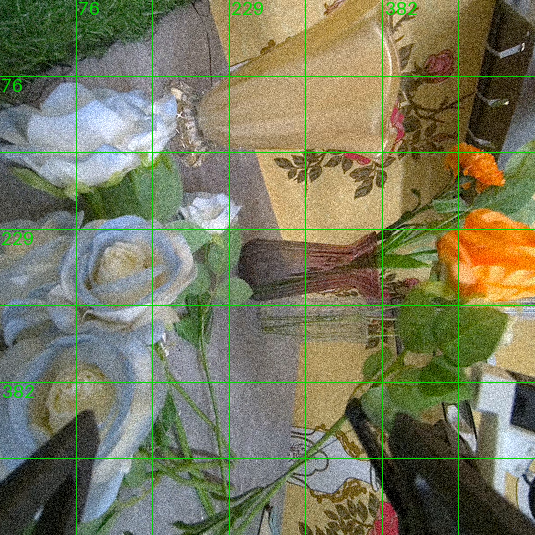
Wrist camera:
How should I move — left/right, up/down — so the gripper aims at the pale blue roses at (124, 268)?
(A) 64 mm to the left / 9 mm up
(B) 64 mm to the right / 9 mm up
(A)
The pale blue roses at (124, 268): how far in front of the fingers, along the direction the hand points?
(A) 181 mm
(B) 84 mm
(B)
